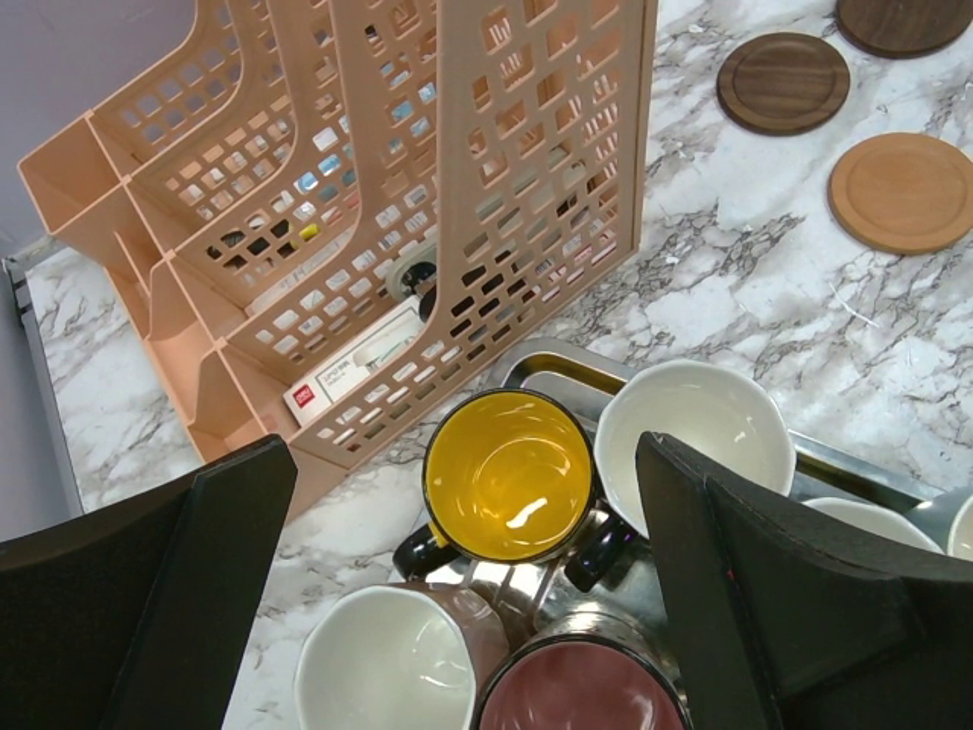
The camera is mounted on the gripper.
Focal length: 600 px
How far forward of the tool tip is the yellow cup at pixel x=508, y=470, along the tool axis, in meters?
0.110
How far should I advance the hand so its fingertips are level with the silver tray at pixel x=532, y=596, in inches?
1.7
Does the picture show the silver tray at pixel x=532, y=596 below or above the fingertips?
below
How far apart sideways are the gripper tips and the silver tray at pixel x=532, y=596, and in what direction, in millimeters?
right by 32
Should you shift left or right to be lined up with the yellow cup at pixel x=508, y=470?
right
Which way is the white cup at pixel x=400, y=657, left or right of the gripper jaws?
left
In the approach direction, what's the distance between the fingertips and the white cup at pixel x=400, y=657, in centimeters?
0.8
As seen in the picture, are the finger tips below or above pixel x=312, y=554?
above
